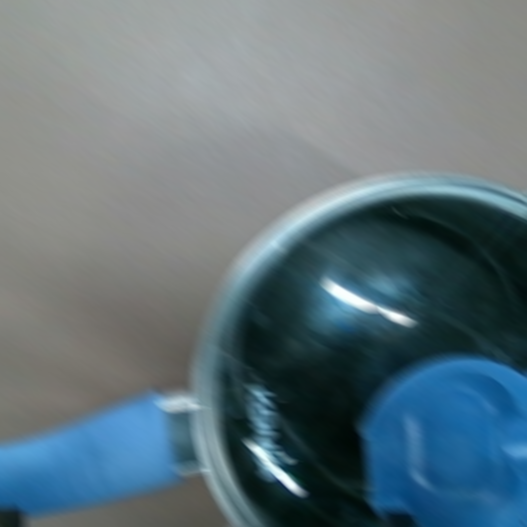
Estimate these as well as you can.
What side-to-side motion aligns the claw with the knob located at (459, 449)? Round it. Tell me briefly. Looks like 0.08 m right.
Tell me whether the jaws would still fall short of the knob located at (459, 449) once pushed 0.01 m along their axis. yes
